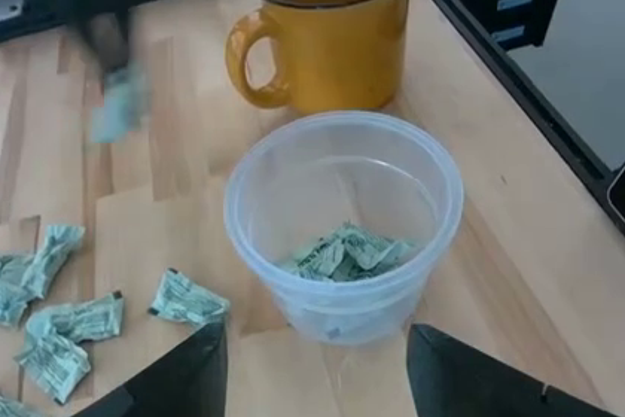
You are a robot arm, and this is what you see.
A caption banner slides in from one edge of the photo. From which edge, top or bottom, must it come to cover the amber mug before the pale green sachet at column 186, row 303?
a. bottom
b. top
b.

From the camera's angle, does the pale green sachet at column 186, row 303 head right if it's pushed at the amber mug?
a. no
b. yes
b.

If you listed the objects in the order a Hebrew reader scans a line, which comes last, the amber mug or the pale green sachet at column 186, row 303?
a. the pale green sachet
b. the amber mug
a.

